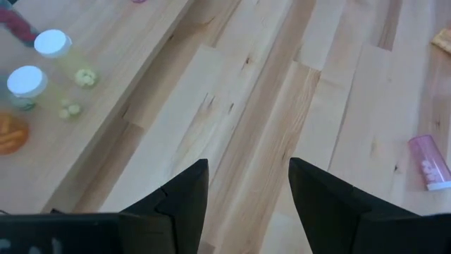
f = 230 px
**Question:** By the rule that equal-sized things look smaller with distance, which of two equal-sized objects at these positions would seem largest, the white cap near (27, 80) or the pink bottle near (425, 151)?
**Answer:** the white cap

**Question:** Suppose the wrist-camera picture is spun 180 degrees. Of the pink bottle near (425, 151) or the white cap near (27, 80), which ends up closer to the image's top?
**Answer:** the pink bottle

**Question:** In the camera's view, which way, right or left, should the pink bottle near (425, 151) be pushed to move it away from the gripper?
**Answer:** right

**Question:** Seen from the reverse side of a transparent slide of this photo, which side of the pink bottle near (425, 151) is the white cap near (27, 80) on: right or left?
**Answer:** right

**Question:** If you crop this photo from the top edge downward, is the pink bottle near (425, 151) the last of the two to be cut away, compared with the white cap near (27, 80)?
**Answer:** yes

